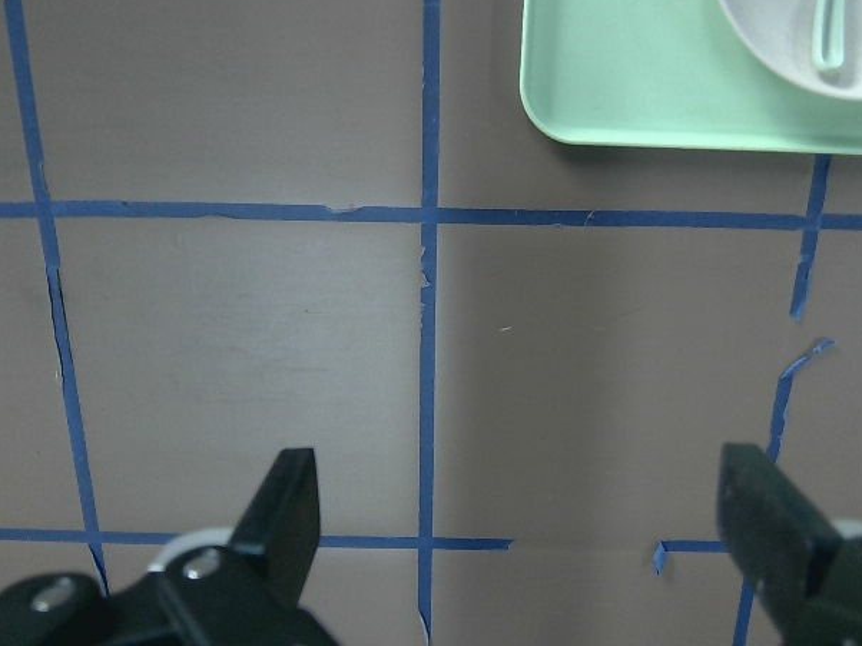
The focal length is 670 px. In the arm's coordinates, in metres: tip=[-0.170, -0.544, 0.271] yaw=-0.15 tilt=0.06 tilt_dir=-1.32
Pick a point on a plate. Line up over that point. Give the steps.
Plate: at (781, 17)
Spot straight below the gripper: (486, 252)
Offset right in the picture ~ 0.170 m
Offset up in the picture ~ 0.135 m
Picture right, in the arm's axes = (cos(yaw), sin(yaw)) = (cos(-0.15), sin(-0.15)) = (0.989, -0.149)
Picture up, in the arm's axes = (-sin(yaw), cos(yaw)) = (0.149, 0.989)
Move = offset right * picture right + offset up * picture up = 0.170 * (0.989, -0.149) + 0.135 * (0.149, 0.989) = (0.188, 0.108) m
Target = tip + move = (-0.170, -0.544) + (0.188, 0.108) = (0.018, -0.436) m
Distance to move = sqrt(0.188**2 + 0.108**2) = 0.217 m
Lined up before moving (within 0.02 m)? 0.217 >= 0.02, so no
